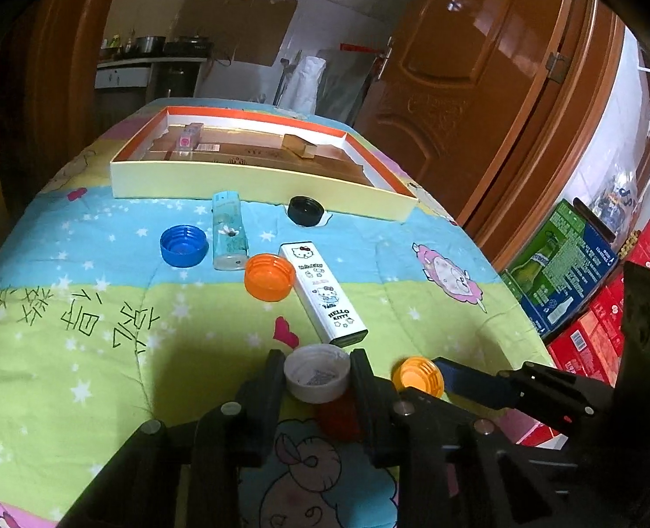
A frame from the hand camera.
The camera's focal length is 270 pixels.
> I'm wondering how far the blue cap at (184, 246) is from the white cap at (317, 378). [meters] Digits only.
0.115
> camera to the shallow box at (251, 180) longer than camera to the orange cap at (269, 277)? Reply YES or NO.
YES
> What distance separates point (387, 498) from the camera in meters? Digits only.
0.086
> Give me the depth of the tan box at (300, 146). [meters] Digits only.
0.316
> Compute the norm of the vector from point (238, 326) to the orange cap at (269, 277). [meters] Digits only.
0.036
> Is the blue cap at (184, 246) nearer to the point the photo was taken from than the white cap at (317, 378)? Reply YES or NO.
NO
